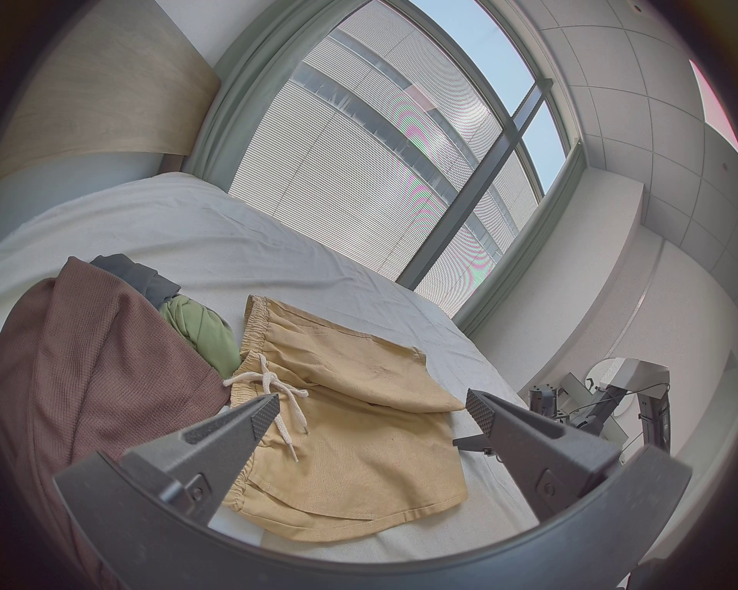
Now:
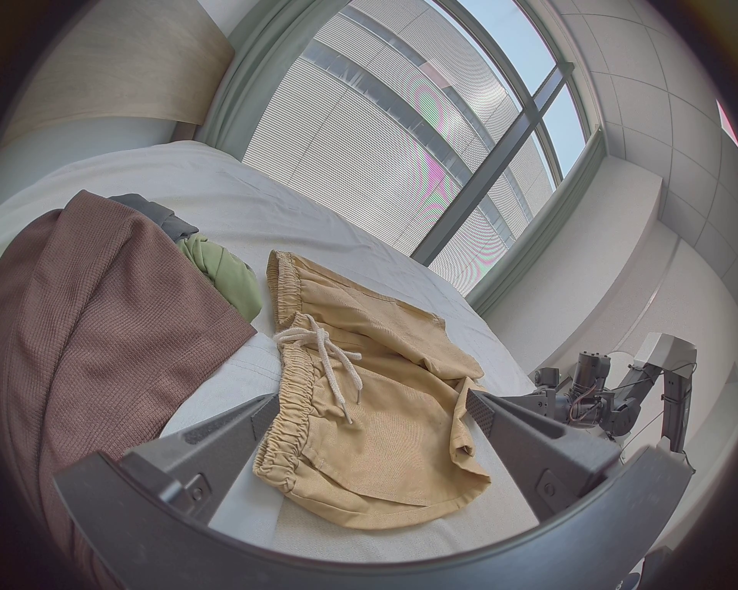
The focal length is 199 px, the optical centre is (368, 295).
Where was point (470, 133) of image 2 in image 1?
[454, 153]
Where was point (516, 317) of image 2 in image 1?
[507, 331]
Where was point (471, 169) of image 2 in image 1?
[456, 188]
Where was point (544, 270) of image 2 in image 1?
[533, 283]
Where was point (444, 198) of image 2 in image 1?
[430, 217]
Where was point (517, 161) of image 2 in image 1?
[501, 178]
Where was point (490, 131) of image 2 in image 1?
[474, 149]
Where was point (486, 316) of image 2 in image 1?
[476, 334]
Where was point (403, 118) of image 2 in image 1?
[387, 141]
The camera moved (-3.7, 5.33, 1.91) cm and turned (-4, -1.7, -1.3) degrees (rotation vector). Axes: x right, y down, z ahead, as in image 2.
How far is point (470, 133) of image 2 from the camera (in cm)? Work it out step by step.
Match in image 1: (454, 153)
Lens distortion: too large to triangulate
Depth ≈ 106.6 cm
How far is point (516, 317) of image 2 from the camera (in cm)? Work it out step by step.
Match in image 1: (507, 331)
Lens distortion: too large to triangulate
Depth ≈ 171.8 cm
